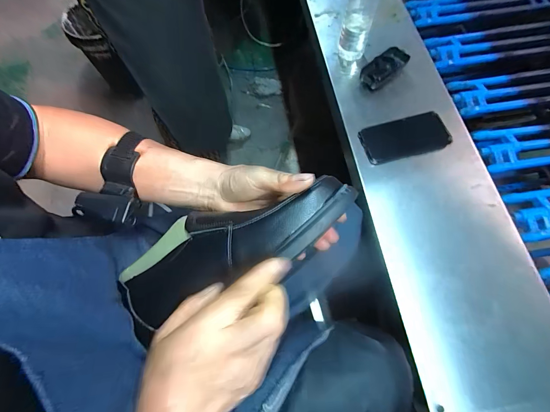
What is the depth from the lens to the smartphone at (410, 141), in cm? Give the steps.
Edges: (363, 149), (447, 128)
Actual span across the line of sight ≈ 16.7 cm
Span in the image = √((447 - 363)² + (149 - 128)²) = 87 px
Focal length ≈ 270 px
Depth = focal length × actual span / span in the image = 270 × 16.7 / 87 = 51.8 cm
